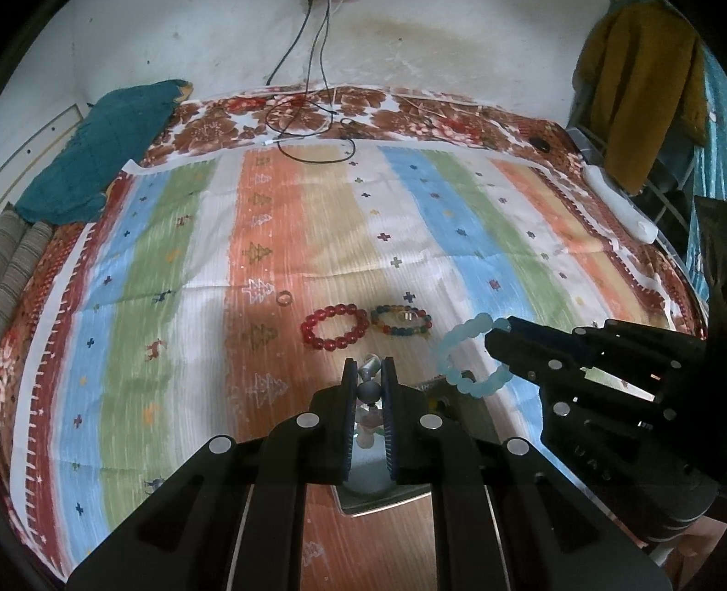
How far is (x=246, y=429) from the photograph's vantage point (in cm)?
22.9

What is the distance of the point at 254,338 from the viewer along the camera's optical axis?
295mm

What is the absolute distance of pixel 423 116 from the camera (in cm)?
76.4

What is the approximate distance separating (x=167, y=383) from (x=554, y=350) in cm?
34.2

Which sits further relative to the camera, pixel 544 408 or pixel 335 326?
pixel 335 326

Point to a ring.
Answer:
[284, 298]

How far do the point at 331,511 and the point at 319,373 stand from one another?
0.465 ft

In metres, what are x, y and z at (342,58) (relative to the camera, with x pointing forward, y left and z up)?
(0.691, 0.074, 0.788)

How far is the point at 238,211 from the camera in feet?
1.384

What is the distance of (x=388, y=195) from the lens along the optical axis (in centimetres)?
49.7

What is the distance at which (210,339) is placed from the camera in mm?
284

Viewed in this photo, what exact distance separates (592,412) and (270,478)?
0.354 feet

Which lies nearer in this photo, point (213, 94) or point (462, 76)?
point (213, 94)

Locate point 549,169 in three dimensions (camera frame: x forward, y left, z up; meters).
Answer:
(0.781, -0.666, 0.455)

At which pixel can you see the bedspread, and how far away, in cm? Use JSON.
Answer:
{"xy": [318, 217], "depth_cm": 43.6}

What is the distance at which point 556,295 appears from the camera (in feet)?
1.318

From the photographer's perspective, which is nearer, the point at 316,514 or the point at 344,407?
the point at 344,407

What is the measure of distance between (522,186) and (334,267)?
59.1 centimetres

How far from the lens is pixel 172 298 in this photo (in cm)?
30.8
